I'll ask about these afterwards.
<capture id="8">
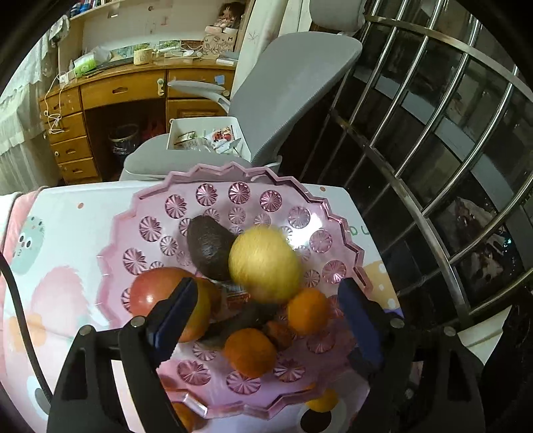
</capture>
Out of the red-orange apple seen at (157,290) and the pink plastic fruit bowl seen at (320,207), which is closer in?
the red-orange apple
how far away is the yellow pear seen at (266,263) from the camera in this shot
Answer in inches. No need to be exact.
7 inches
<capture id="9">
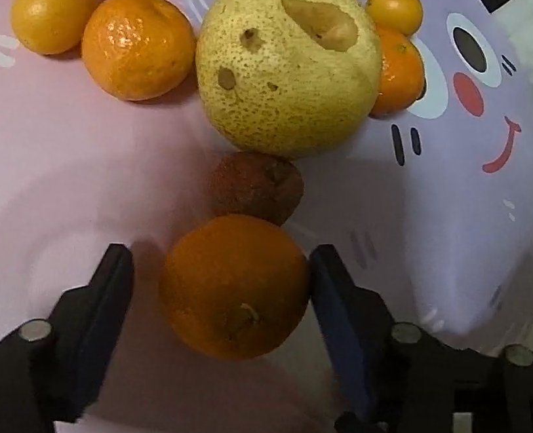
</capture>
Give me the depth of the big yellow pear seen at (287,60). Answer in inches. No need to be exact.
4 inches
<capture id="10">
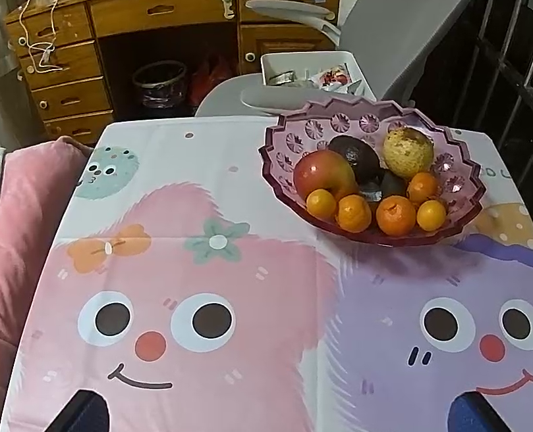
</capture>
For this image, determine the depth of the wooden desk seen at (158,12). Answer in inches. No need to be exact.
47 inches
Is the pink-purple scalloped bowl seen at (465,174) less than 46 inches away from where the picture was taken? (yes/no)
yes
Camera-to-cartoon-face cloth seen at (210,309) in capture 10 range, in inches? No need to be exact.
16 inches
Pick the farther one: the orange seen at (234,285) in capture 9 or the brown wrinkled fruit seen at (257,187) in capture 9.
the brown wrinkled fruit
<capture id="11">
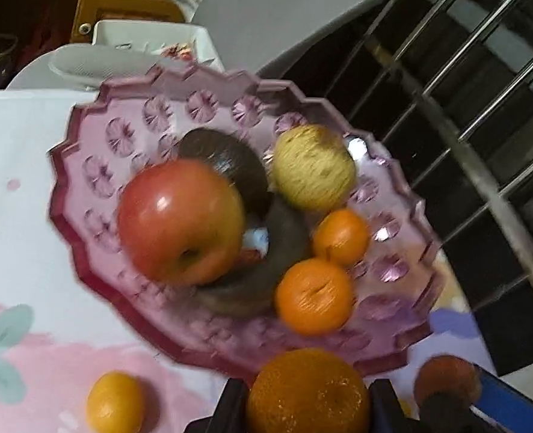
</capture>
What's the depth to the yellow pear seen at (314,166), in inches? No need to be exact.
10 inches
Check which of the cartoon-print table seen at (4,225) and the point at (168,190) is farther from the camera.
the cartoon-print table seen at (4,225)
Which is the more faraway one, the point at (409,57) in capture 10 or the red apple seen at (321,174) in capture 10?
the point at (409,57) in capture 10
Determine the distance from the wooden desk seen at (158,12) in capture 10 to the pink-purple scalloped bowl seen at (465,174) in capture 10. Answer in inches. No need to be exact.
44 inches
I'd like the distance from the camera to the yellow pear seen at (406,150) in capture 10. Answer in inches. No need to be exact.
19 inches
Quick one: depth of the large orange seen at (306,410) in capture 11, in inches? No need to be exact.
4 inches
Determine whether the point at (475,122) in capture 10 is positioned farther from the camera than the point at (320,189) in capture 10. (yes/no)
yes
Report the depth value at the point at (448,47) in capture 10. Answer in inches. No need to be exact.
36 inches
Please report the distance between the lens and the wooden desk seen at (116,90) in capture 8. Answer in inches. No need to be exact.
24 inches
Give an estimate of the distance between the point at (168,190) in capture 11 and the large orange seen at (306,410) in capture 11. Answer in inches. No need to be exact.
5 inches
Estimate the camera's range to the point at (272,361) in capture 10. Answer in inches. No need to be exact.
15 inches
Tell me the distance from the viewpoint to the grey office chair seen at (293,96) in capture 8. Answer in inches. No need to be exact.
14 inches
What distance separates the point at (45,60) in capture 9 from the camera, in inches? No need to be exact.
5 inches
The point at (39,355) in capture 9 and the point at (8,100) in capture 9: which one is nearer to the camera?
the point at (39,355) in capture 9
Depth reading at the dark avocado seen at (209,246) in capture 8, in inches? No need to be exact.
8 inches
